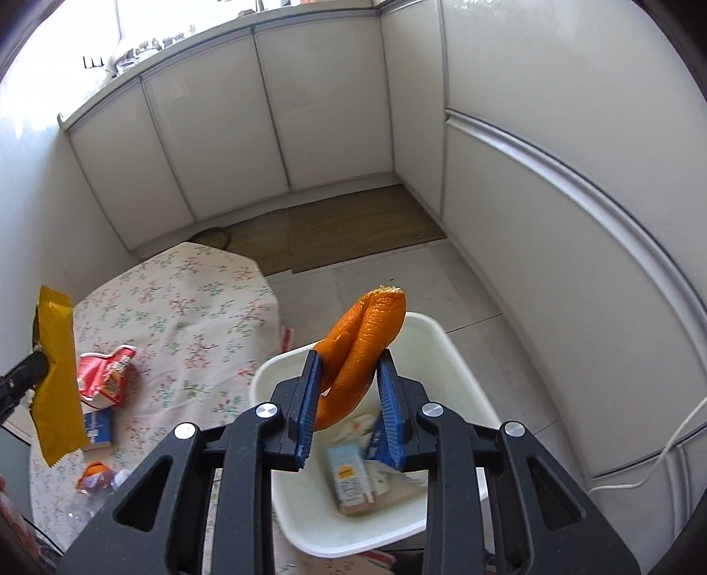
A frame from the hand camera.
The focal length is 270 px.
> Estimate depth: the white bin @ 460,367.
Maybe 10.0 inches.
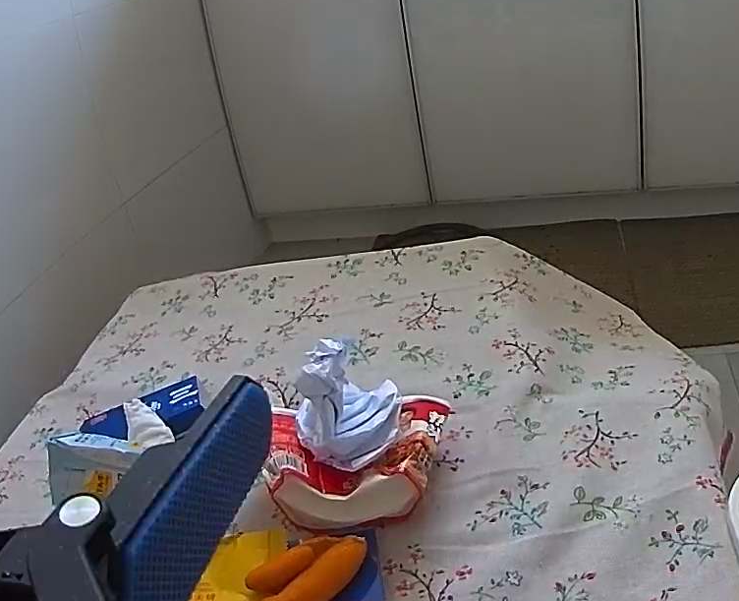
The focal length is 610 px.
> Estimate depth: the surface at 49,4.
Maybe 27.4 inches.
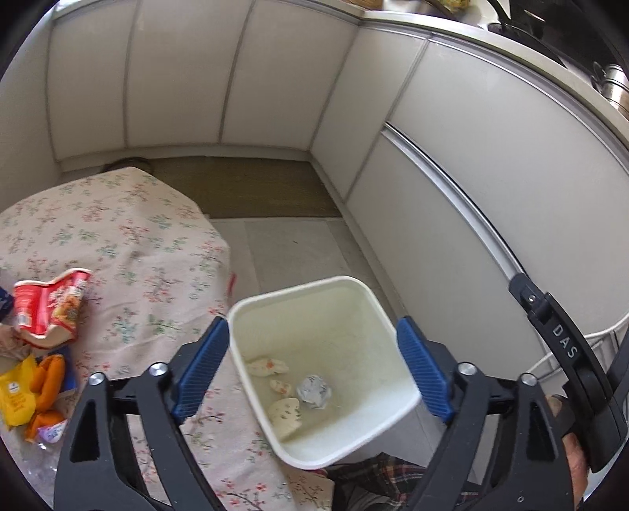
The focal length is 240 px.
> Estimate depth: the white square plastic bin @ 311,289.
Maybe 13.3 inches.
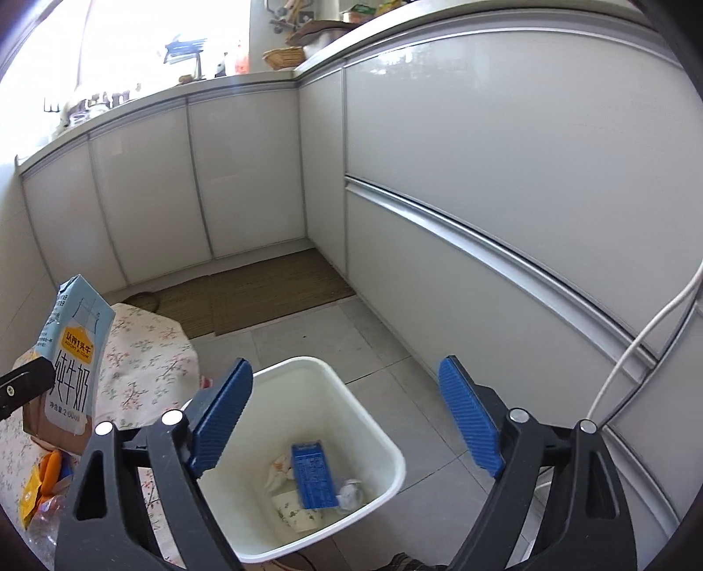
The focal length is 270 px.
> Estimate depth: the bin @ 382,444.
Maybe 10.0 inches.
